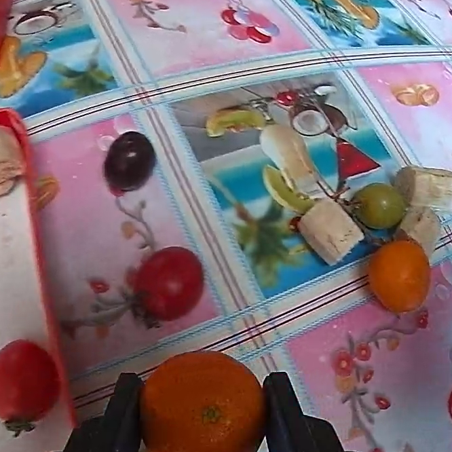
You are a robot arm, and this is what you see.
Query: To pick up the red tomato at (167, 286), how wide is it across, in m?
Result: 0.029
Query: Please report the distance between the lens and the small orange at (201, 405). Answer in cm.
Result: 10.0
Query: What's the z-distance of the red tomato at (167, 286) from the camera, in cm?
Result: 17.1
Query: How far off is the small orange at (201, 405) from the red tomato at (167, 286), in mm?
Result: 77
